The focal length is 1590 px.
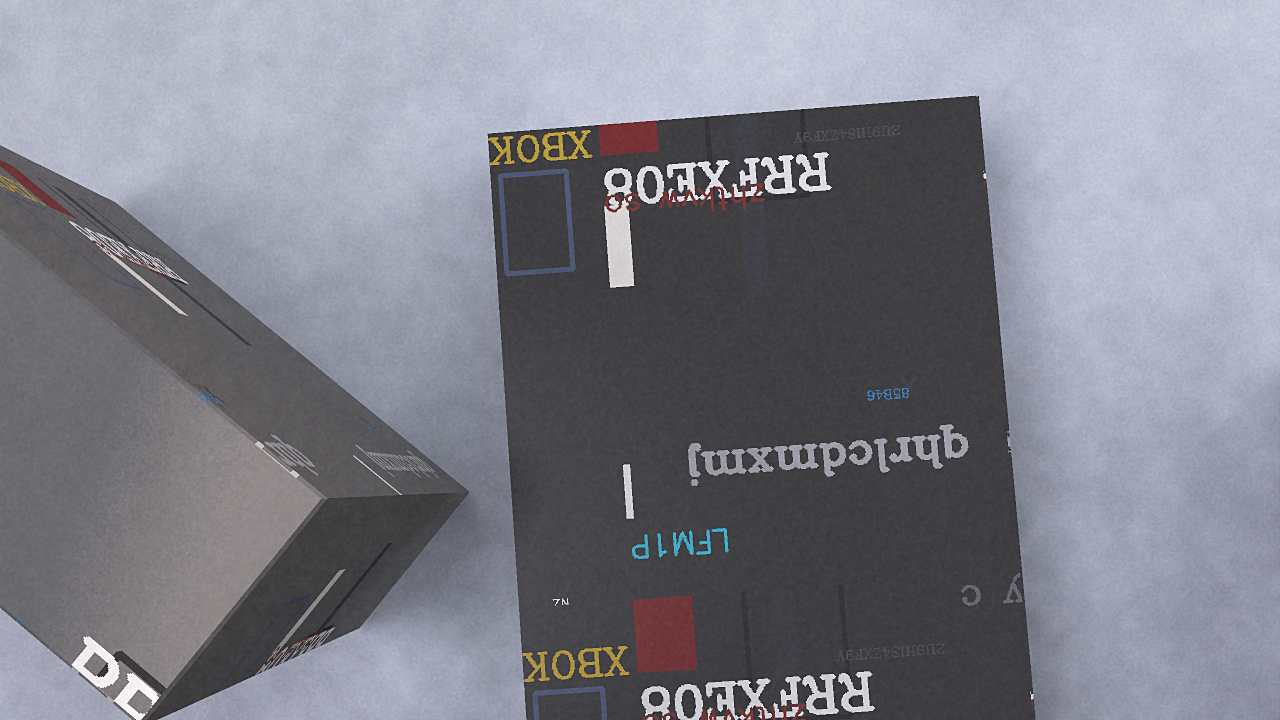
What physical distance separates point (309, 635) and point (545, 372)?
0.115 m

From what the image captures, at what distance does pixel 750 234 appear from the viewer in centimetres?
50.2

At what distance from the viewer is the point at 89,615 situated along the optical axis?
12.42 inches

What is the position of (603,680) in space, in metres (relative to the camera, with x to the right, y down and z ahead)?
(-0.011, 0.099, 0.493)

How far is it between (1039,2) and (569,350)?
20.1cm

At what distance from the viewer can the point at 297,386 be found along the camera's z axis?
447 mm

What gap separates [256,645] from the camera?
0.368m

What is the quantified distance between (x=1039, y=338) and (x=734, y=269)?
0.110m

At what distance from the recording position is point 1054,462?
527mm

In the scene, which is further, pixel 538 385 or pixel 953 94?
pixel 953 94

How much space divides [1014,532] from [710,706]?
0.109 m

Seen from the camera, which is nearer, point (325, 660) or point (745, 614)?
point (745, 614)

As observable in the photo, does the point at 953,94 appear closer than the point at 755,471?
No

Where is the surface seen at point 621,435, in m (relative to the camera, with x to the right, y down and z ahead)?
(-0.006, 0.024, 0.498)

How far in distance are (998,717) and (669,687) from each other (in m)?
0.102

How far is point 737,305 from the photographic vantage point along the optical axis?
0.501m

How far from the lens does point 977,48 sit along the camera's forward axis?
0.539m

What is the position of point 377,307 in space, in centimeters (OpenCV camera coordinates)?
(-8.9, -1.8, 53.7)

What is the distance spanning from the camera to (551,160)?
0.506m

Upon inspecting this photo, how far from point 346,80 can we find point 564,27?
7.7 centimetres

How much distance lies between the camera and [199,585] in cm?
31.5
